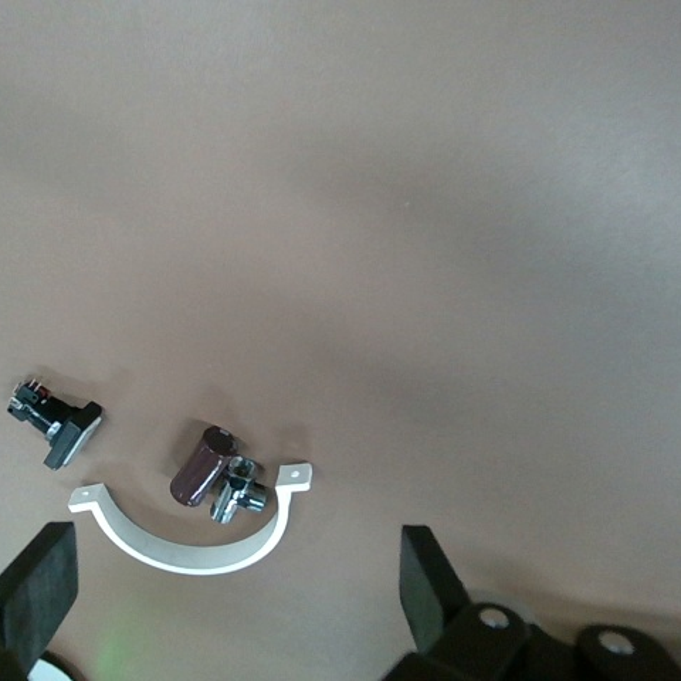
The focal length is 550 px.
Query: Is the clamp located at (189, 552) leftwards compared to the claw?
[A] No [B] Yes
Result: B
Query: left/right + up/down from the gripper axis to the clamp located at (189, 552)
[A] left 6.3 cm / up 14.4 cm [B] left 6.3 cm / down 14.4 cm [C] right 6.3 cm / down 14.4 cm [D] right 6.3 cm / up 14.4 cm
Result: B
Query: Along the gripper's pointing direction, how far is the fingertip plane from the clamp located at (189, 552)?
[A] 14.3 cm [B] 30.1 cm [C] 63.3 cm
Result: B
